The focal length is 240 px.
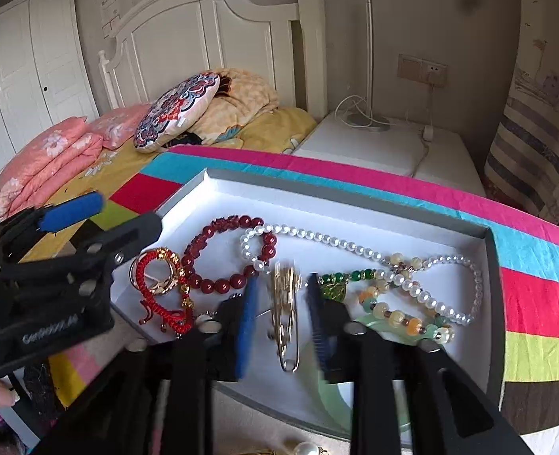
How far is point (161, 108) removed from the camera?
0.717 m

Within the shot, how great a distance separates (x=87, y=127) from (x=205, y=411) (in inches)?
51.92

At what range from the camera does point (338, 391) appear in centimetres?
10.5

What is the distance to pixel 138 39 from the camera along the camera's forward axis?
2.892 ft

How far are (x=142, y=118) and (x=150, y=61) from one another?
0.347 meters

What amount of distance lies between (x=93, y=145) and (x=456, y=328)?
1.328m

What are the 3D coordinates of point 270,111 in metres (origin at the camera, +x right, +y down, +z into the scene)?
(-0.034, -0.426, 0.832)

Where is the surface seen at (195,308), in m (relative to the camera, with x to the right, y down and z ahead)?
(-0.062, 0.060, 0.166)

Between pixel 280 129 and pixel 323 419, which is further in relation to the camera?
pixel 280 129

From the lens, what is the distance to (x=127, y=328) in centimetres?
15.8

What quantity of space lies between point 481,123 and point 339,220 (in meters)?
0.867

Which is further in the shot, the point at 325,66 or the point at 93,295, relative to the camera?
the point at 325,66

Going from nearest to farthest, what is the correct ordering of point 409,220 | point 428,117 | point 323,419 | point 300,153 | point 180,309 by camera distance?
1. point 323,419
2. point 180,309
3. point 409,220
4. point 300,153
5. point 428,117

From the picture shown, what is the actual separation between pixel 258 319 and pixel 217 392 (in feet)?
0.193

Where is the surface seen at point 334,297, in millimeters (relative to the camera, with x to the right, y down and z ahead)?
(37, 47, 157)

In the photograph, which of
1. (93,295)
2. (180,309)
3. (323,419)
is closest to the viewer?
(93,295)

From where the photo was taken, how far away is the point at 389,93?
0.719 meters

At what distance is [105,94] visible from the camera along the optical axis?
133.1 cm

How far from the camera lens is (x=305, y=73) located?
756 millimetres

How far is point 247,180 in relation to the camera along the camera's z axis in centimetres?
23.9

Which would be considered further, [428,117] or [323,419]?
[428,117]

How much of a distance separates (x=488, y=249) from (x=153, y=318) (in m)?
0.270

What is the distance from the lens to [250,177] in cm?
23.6
